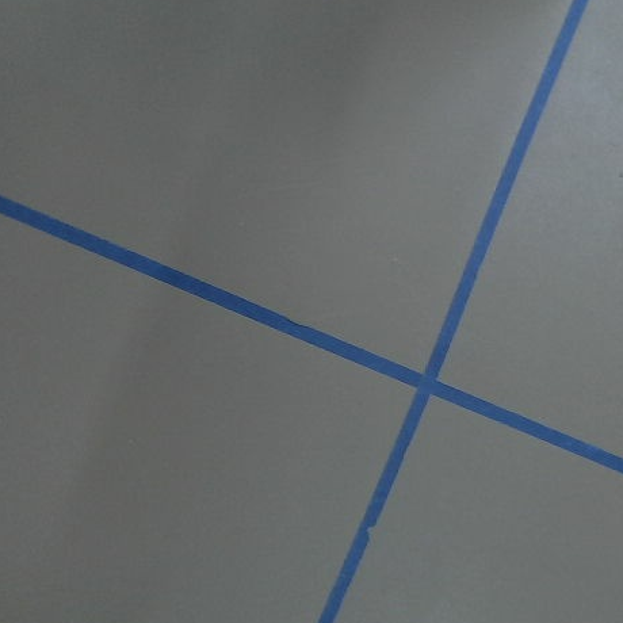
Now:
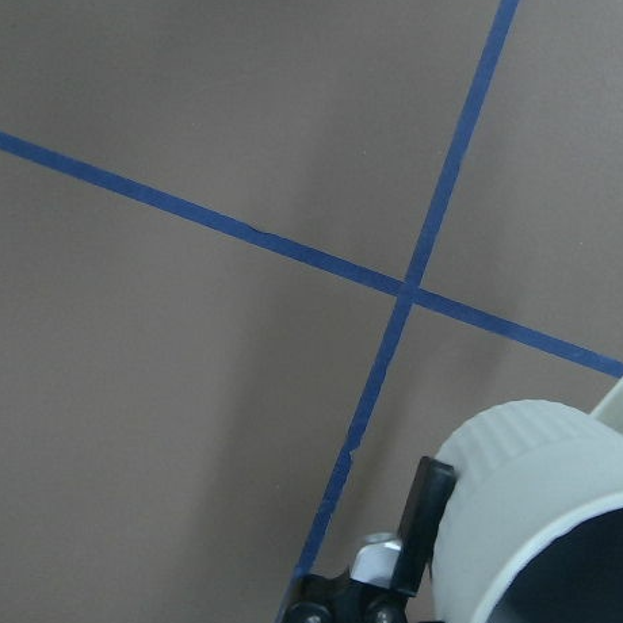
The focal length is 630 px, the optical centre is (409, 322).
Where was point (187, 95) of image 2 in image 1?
[235, 195]
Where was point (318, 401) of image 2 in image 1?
[339, 483]
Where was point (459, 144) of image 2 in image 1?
[478, 255]
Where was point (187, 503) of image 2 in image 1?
[206, 580]
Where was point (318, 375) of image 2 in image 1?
[341, 458]
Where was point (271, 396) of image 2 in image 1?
[295, 477]
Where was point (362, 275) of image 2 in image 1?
[386, 367]
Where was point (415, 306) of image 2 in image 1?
[432, 397]
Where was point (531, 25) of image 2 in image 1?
[543, 158]
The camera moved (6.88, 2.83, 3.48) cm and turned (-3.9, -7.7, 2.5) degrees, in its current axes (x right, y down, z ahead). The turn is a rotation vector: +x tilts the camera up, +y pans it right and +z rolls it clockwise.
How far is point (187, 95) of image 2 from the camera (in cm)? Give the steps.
In image 1: (235, 195)
Lens distortion: small
With the camera's turn undone = (235, 195) rotated by (3.9, 7.7, -2.5) degrees = (315, 160)
Shift in x = 315 − 187 = 128 px
Pixels from centre = 315 − 409 = -94 px
Depth = (focal length × move right − pixels from centre × move ahead) ÷ shift = (630 × 6.88 − (-94) × 3.48) ÷ 128 = (4334.4 − (-327.12)) ÷ 128 = 4661.52 ÷ 128 = 36.4 cm
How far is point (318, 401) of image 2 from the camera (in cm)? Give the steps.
In image 1: (339, 483)
Lens distortion: small
With the camera's turn undone = (339, 483) rotated by (3.9, 7.7, -2.5) degrees = (430, 438)
Shift in x = 430 − 318 = 112 px
Pixels from centre = 430 − 409 = 21 px
Depth = (focal length × move right − pixels from centre × move ahead) ÷ shift = (630 × 6.88 − 21 × 3.48) ÷ 112 = (4334.4 − 73.08) ÷ 112 = 4261.32 ÷ 112 = 38.0 cm
